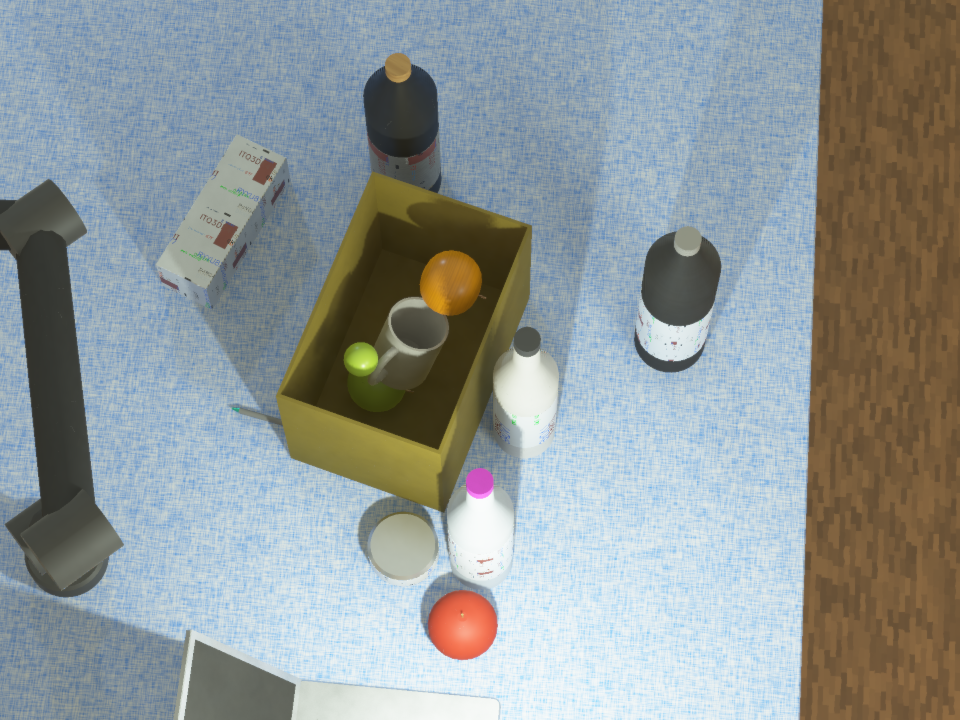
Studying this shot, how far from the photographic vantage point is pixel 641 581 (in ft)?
9.58

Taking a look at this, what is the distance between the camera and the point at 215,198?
9.927ft

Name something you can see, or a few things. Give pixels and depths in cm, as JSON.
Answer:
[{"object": "bottle", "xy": [480, 532], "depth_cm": 272.7}]

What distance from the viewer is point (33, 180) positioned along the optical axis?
122.50 inches

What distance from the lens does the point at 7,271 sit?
3.07 metres

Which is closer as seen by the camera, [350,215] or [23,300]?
[23,300]

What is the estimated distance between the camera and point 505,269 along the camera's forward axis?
2985mm

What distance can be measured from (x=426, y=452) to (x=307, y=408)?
0.14 m

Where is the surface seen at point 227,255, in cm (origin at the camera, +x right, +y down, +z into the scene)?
(-31.0, -12.8, 300.1)

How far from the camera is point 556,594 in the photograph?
291.4 centimetres

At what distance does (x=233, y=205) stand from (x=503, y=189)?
0.34 m

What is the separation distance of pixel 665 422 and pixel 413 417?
1.012 ft

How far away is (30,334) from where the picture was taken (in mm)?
2639

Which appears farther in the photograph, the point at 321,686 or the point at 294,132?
the point at 294,132

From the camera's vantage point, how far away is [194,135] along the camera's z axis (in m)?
3.13

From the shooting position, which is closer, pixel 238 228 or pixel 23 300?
pixel 23 300

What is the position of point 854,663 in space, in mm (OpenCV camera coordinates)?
(588, 477, 3838)

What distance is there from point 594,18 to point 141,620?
97.8 centimetres
